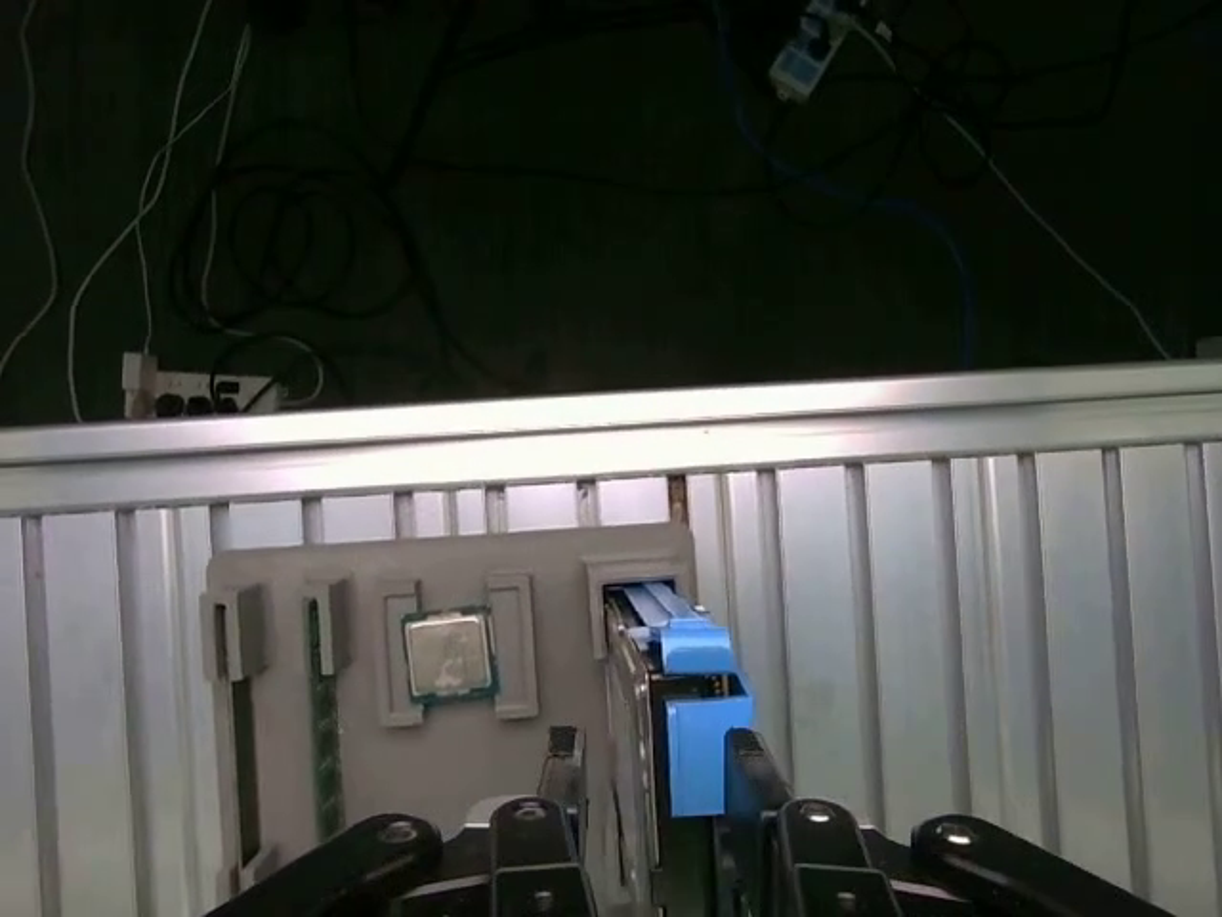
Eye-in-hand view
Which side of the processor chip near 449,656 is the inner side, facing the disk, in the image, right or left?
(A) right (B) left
(A) right

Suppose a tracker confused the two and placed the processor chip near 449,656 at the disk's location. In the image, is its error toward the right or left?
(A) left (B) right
(B) right

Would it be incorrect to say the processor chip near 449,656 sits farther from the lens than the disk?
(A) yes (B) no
(B) no

